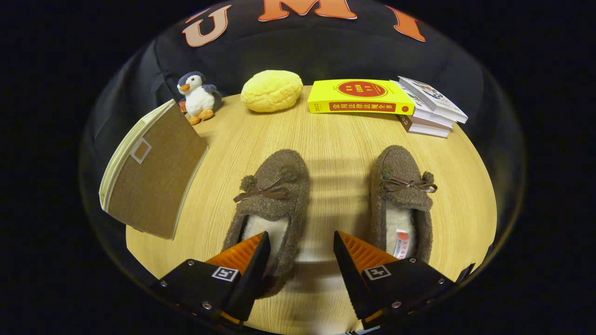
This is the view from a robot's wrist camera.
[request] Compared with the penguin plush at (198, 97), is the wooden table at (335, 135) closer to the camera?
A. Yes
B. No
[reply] A.
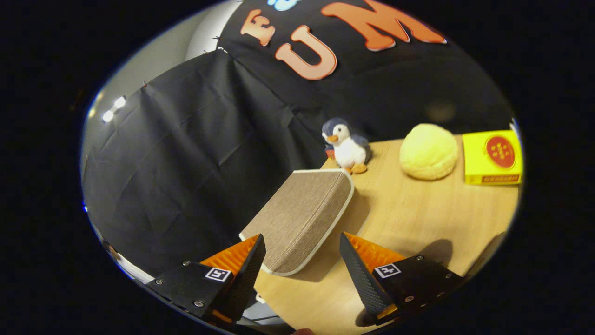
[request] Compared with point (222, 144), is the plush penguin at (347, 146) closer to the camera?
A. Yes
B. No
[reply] A.
